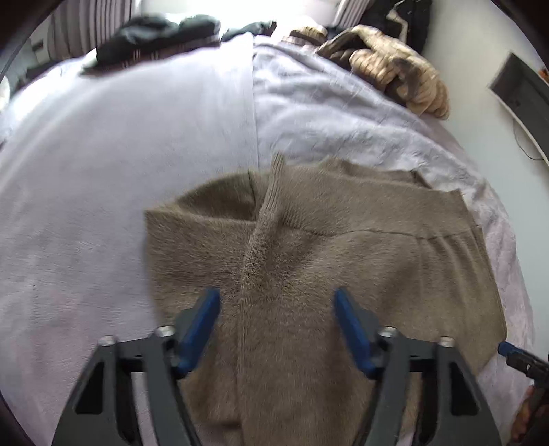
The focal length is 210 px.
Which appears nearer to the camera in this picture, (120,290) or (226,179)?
(120,290)

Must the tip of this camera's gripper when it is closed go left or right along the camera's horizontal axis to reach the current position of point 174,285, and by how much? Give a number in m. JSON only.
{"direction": "left", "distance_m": 0.067}

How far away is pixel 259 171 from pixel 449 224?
279mm

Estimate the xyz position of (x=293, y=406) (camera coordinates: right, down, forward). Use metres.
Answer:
(0.011, 0.109, 0.101)

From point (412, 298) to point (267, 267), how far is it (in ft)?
0.470

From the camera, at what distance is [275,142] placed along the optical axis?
0.724 feet

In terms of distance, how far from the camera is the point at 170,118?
0.198 metres

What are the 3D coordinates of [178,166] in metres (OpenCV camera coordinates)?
(-0.090, -0.062, 0.174)

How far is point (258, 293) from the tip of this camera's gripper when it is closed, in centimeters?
1.3

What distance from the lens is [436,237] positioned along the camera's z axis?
0.709 feet

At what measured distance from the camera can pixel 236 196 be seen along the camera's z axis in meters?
0.168

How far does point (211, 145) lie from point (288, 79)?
250 mm

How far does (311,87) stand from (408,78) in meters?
0.287

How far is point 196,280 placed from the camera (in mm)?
131

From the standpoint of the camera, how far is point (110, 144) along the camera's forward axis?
6.18 inches

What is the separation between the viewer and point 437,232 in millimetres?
222

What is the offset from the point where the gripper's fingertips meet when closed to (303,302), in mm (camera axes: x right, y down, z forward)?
(18, 12, 7)

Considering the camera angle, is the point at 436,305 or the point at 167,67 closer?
the point at 436,305

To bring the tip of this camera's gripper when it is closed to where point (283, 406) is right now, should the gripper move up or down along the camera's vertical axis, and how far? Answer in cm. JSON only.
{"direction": "down", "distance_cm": 7.2}

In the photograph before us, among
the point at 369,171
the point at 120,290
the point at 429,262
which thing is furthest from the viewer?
the point at 369,171

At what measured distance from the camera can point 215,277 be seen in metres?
0.135

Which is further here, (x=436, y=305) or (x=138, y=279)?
(x=436, y=305)

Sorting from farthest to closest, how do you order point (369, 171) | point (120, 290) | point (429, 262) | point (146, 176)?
point (369, 171)
point (429, 262)
point (146, 176)
point (120, 290)

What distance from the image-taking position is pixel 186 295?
0.410 feet

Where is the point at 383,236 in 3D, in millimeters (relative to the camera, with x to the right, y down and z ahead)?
(102, 2, 184)

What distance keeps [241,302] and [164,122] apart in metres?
0.210

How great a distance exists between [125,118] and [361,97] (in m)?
0.391
